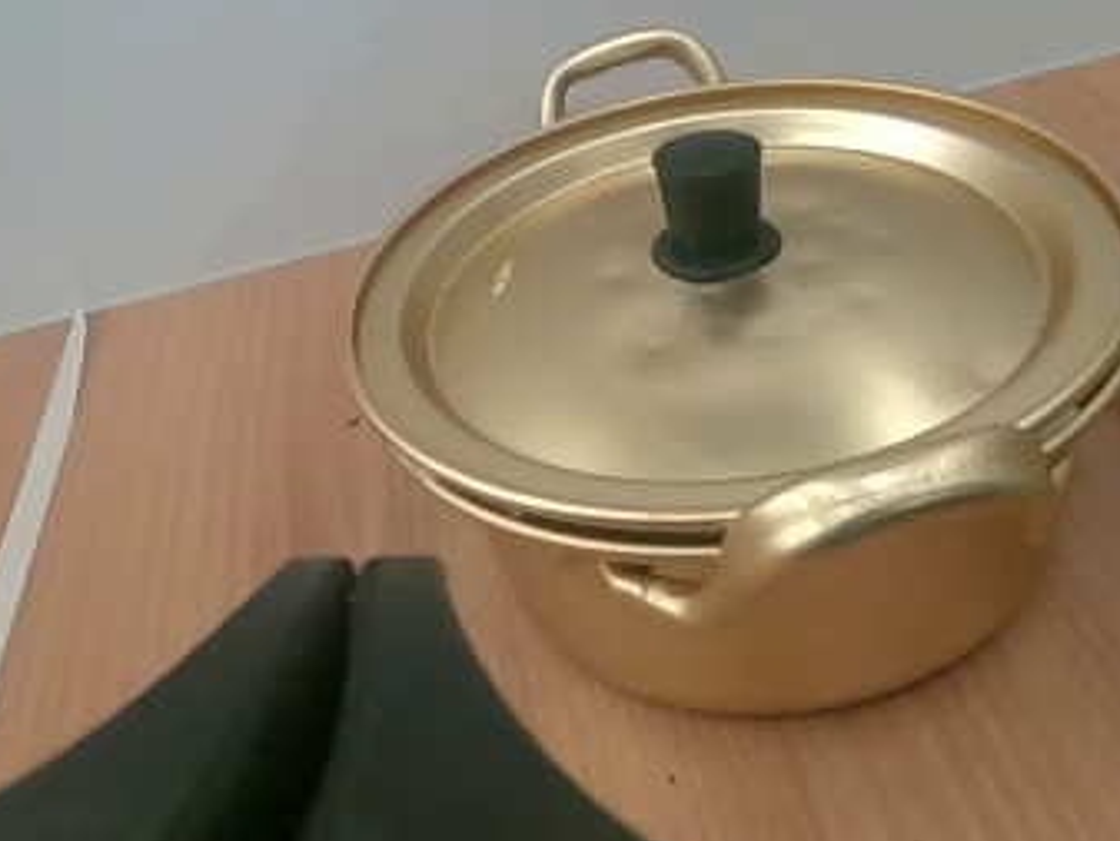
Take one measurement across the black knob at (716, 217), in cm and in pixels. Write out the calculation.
Real size ≈ 3.2 cm
Endpoints: (716, 131), (716, 280)
Size in pixels = 280 − 131 = 149 px
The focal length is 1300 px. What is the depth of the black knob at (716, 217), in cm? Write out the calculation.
Distance = focal length × real size / size in pixels = 1300 × 3.2 / 149 = 27.9 cm
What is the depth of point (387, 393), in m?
0.277
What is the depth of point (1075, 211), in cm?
27.6
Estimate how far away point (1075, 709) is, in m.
0.260
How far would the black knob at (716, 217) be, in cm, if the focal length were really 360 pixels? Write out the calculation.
Distance = focal length × real size / size in pixels = 360 × 3.2 / 149 = 7.7 cm
